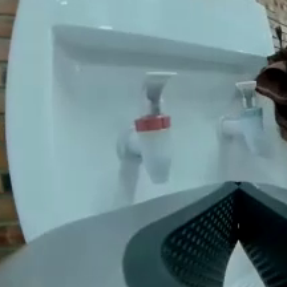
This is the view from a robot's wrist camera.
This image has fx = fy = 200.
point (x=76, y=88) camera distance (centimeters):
16.7
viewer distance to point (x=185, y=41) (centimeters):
16.1
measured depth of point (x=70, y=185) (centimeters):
16.8
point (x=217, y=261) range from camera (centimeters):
9.8
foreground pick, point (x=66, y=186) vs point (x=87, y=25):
point (x=87, y=25)
